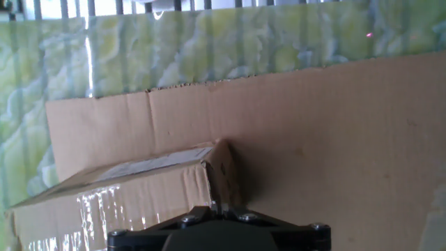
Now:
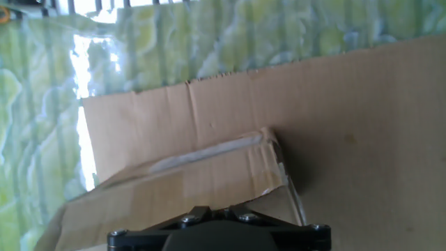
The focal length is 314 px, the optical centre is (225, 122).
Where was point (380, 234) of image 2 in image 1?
out of view
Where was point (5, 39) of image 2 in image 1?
out of view
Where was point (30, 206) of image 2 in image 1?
out of view
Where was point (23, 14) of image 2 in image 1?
out of view
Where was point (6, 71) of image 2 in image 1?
out of view
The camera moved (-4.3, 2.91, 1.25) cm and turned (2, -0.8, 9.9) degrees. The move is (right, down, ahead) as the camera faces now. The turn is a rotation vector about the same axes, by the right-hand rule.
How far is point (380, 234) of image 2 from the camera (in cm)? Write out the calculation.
Match in image 1: out of view, so can't triangulate
Estimated depth ≈ 38.0 cm
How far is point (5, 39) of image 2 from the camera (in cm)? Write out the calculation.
Match in image 1: out of view, so can't triangulate
Estimated depth ≈ 43.1 cm
